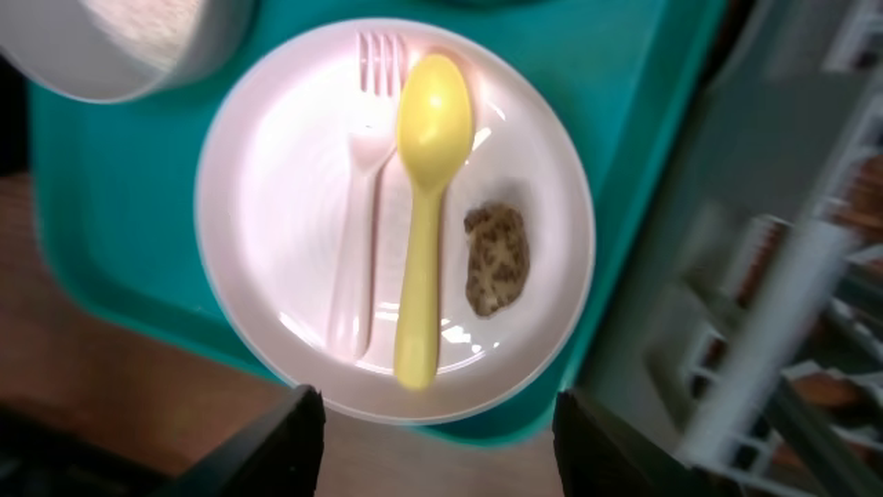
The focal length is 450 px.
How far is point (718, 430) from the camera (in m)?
0.12
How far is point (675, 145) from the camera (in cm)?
18.4
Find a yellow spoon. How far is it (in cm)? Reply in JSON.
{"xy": [433, 130], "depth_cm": 20.0}
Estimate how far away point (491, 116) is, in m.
0.20
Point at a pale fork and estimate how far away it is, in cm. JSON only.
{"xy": [381, 49], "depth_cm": 19.2}
